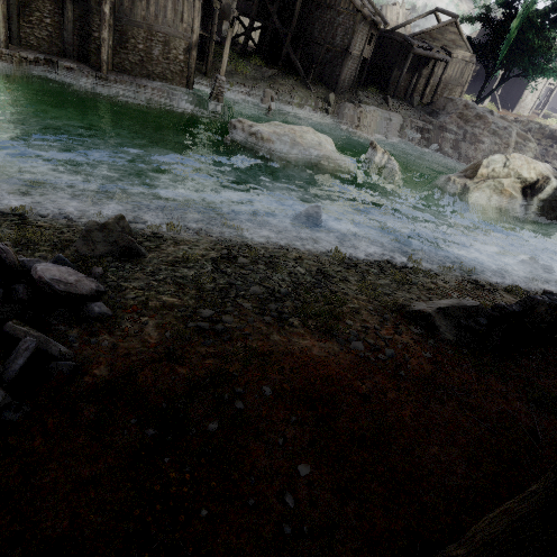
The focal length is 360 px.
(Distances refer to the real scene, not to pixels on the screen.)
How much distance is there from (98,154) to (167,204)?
17.5ft

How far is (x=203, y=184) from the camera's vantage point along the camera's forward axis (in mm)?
13288

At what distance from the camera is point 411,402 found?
4274 mm

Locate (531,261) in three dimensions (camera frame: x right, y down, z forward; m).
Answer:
(9.39, -0.67, 13.51)

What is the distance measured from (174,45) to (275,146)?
38.4 feet

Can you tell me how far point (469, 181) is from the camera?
18297mm

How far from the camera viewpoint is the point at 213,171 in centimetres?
1502

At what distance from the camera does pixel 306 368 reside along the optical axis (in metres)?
4.44

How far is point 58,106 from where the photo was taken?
56.2 feet

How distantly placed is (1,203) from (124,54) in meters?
18.3

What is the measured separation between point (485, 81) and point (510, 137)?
11609mm

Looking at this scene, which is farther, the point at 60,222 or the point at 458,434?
the point at 60,222

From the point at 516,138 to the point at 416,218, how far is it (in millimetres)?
28818

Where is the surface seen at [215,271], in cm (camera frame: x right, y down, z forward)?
(-120, -15, 671)

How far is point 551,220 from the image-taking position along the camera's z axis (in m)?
22.5

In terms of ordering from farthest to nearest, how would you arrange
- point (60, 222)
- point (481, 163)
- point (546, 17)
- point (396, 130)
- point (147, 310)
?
1. point (546, 17)
2. point (396, 130)
3. point (481, 163)
4. point (60, 222)
5. point (147, 310)

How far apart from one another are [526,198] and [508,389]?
18.2m

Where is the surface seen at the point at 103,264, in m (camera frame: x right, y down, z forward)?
(-2.89, -0.24, 5.87)

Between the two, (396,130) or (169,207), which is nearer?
(169,207)

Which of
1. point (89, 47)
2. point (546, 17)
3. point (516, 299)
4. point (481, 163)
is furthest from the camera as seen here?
point (546, 17)

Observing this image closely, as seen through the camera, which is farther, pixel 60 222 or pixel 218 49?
pixel 218 49

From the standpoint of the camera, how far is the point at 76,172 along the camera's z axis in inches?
447

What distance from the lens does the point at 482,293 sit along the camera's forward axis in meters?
8.84
